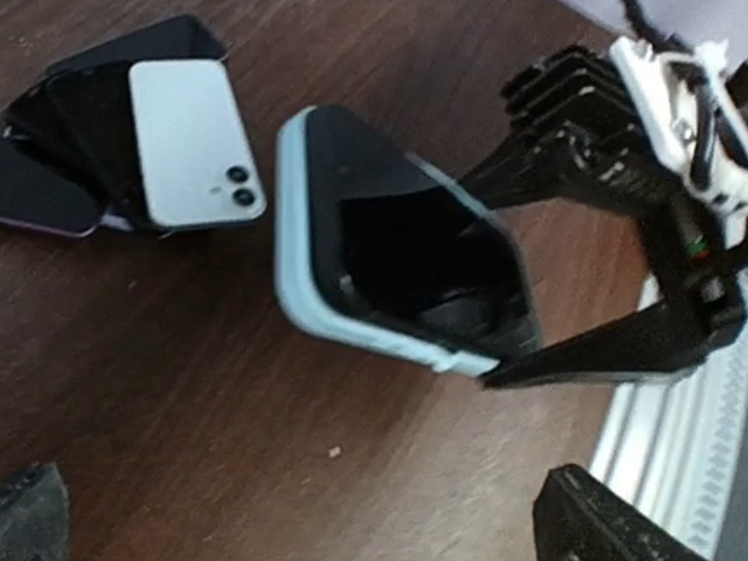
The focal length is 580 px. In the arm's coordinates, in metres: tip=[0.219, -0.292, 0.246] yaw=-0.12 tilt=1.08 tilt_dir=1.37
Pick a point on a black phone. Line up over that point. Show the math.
Black phone: pixel (179, 37)
Going straight down, the gripper lands at: (235, 558)
Offset right in the image ≈ -0.078 m
Offset up in the image ≈ 0.387 m
Image right, in the arm's axes = (cos(yaw), sin(yaw)) = (cos(-0.12), sin(-0.12)) = (0.993, -0.120)
Image up, in the arm's axes = (-sin(yaw), cos(yaw)) = (0.120, 0.993)
Move = offset right * image right + offset up * image up = -0.078 * (0.993, -0.120) + 0.387 * (0.120, 0.993) = (-0.031, 0.394) m
New position = tip + move = (0.219, -0.292) + (-0.031, 0.394) = (0.188, 0.102) m
Distance to move = sqrt((-0.031)^2 + 0.394^2) = 0.395 m
Already lined up (within 0.02 m)? 0.395 >= 0.02, so no
